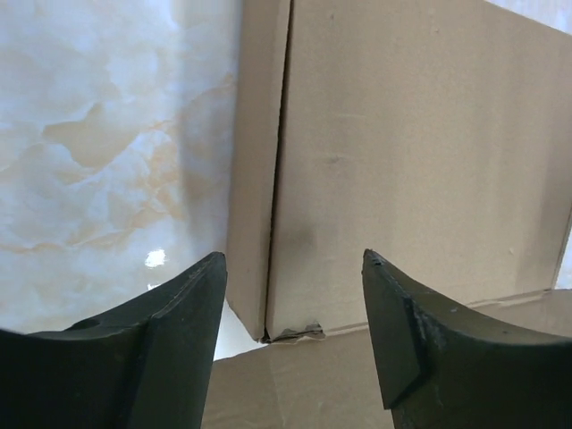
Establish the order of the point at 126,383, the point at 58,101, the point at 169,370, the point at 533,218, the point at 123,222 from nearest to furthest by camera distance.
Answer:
the point at 126,383
the point at 169,370
the point at 58,101
the point at 123,222
the point at 533,218

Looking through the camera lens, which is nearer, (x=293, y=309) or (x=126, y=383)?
(x=126, y=383)

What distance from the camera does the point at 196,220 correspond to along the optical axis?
0.21 meters

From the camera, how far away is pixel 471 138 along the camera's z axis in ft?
0.71

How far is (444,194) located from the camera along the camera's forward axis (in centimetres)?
21.7

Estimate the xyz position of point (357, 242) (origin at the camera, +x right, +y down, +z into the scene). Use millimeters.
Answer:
(36, 15, 188)

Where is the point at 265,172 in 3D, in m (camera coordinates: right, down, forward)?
(-0.011, -0.020, 0.159)

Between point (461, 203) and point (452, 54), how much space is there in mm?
91

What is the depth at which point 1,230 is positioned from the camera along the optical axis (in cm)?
16.9

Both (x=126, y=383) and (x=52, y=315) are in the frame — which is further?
(x=52, y=315)

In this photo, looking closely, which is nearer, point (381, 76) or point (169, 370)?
point (169, 370)

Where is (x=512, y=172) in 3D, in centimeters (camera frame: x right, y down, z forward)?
(15.8, -3.1, 24.6)

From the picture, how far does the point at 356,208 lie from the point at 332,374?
0.272ft

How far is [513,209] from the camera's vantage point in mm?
258

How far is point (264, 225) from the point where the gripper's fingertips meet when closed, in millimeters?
24

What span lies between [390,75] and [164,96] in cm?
11.9

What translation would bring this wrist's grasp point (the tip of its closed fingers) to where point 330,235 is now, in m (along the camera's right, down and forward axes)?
(0.019, -0.009, 0.029)

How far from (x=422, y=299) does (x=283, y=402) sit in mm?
94

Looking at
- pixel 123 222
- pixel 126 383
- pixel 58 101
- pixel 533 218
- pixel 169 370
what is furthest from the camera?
pixel 533 218

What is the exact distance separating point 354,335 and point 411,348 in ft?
0.36

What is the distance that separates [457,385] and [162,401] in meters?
0.06

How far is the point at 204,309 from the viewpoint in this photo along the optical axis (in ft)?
0.38

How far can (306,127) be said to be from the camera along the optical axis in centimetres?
16.0

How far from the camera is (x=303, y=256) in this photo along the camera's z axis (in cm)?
17.2

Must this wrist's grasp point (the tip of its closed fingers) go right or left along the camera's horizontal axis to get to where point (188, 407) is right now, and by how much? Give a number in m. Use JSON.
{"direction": "left", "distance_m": 0.030}

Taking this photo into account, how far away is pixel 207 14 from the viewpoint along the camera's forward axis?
0.19 meters

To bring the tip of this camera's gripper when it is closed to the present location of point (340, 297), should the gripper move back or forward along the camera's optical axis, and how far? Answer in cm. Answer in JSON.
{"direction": "forward", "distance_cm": 3.9}
